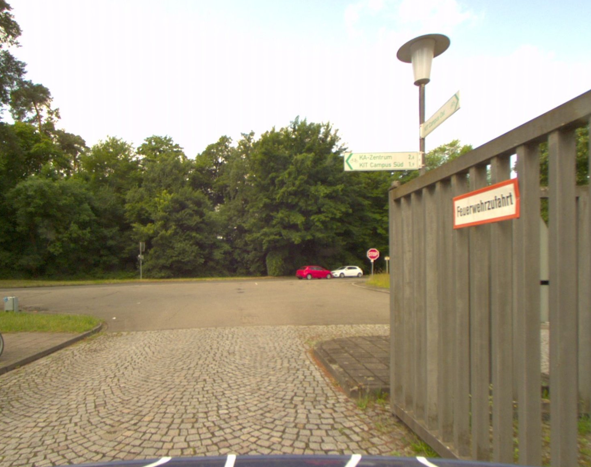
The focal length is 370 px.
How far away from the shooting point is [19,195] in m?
31.1

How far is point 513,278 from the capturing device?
7.08 feet

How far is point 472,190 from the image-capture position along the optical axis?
8.07ft

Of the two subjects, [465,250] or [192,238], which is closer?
[465,250]

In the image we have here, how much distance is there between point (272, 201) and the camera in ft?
153

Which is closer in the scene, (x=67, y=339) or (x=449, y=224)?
(x=449, y=224)

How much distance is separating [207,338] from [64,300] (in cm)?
1411

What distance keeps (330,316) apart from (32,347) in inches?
328

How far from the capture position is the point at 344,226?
49.7 m

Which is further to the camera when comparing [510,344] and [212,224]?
[212,224]

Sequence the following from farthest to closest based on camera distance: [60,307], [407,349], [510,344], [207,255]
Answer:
[207,255], [60,307], [407,349], [510,344]

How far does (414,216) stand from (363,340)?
569cm

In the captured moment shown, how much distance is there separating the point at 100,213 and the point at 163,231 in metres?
8.74

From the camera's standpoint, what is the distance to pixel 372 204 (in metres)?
53.7

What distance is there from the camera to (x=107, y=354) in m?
6.90

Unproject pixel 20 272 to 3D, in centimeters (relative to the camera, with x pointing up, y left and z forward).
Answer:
(-388, 2898, 3434)

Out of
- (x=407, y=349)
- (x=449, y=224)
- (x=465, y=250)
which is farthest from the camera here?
(x=407, y=349)

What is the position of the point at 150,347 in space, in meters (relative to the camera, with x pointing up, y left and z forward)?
(-2.47, 3.19, 7.49)

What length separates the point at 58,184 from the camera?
33.3 metres

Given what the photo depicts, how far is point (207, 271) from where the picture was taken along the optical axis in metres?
45.0

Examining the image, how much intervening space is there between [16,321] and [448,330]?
478 inches

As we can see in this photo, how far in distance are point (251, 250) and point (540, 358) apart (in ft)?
149

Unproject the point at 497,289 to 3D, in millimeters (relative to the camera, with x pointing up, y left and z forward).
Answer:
(-323, -1089, 2254)
